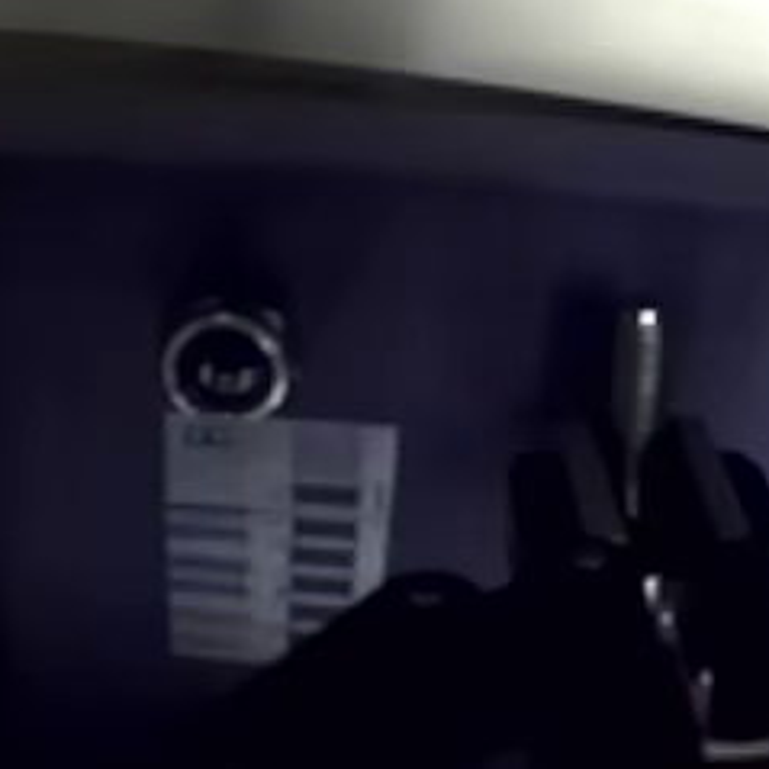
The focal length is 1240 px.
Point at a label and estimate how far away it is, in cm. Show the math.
Pixel: (281, 484)
Endpoints: (164, 537), (383, 544)
Apparent size = √((383 - 164)² + (544 - 537)²) = 219 px
True size ≈ 3.6 cm
Depth = focal length · true size / apparent size = 1240 · 3.6 / 219 = 20.4 cm
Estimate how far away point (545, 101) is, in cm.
17.0
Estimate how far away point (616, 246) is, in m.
0.175
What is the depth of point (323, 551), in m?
0.199
